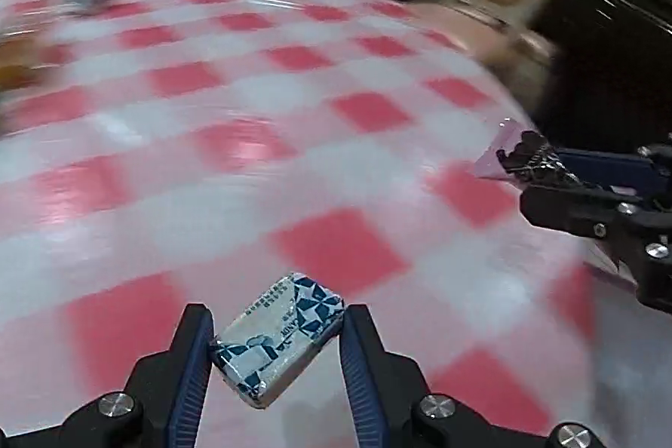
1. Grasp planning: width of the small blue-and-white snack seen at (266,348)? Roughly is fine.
It measures about 20 mm.
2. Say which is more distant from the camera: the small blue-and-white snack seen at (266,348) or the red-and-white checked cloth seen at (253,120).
The farther one is the red-and-white checked cloth.
